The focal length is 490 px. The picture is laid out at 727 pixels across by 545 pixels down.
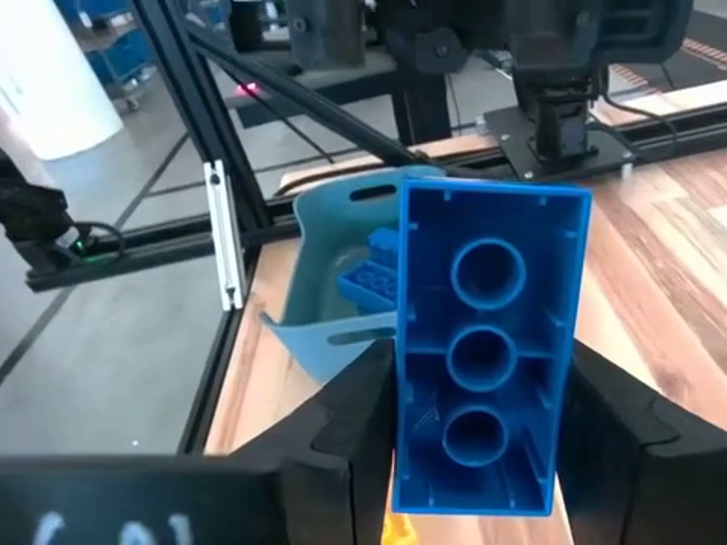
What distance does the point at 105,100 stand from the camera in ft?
13.08

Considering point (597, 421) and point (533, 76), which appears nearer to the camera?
point (597, 421)

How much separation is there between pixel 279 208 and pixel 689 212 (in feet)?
1.42

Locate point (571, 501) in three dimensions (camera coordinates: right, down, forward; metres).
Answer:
(0.034, 0.037, 0.076)

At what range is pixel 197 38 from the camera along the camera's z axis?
0.45 metres

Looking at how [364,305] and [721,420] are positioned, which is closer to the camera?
[721,420]

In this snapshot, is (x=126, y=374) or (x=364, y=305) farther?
(x=126, y=374)

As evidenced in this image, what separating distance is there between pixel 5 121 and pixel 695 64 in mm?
5033

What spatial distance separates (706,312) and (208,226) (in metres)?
0.52

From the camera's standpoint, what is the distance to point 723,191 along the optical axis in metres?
0.44

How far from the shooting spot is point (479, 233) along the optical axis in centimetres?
8.7

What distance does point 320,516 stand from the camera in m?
0.05

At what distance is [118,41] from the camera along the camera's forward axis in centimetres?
473.2

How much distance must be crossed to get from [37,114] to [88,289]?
2.07 m

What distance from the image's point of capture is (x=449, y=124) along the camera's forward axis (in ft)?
3.13

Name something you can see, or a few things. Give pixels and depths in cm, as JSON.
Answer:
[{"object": "blue block", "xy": [486, 347], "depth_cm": 9.3}]

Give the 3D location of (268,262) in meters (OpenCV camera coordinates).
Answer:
(-0.101, -0.011, 0.547)

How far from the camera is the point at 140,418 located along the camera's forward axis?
1.62 meters
